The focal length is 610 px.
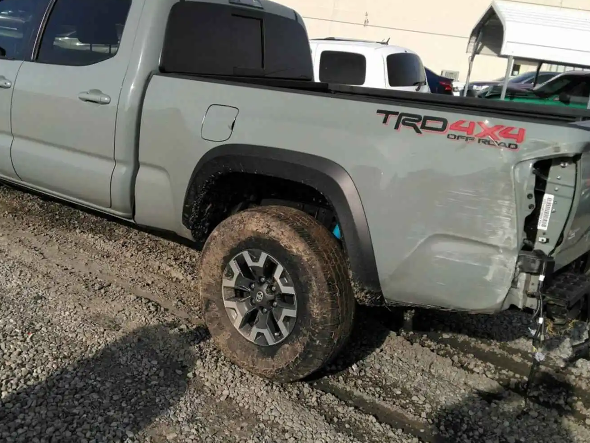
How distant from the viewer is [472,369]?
12.0 ft

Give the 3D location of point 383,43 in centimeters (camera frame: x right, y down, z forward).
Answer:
(131, -266, 910)

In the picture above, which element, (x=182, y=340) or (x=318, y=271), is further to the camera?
(x=182, y=340)

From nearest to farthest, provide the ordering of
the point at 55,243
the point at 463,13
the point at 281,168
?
the point at 281,168 → the point at 55,243 → the point at 463,13

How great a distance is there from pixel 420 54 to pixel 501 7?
658 inches

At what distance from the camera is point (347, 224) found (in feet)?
9.56

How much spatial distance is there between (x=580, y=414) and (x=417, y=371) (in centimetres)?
84

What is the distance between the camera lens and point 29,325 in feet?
11.3

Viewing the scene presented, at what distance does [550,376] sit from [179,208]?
239 cm

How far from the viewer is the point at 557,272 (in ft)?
9.93

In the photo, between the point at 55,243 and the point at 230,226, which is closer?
the point at 230,226

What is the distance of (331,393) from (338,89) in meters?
2.59

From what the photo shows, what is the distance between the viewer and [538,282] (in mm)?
2582

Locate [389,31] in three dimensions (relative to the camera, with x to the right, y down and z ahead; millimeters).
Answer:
(4433, -9011, 28755)

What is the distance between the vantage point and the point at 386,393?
3.31m

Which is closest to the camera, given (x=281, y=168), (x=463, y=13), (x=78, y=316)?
(x=281, y=168)

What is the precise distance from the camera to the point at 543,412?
3.31m

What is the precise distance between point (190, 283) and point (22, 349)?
54.5 inches

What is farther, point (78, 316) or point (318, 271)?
point (78, 316)

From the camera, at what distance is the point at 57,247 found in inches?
184

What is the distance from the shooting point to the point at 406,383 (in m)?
3.43

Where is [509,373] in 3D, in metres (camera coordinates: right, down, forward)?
(1.25, 0.88, 3.68)

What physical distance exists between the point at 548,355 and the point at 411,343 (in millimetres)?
866
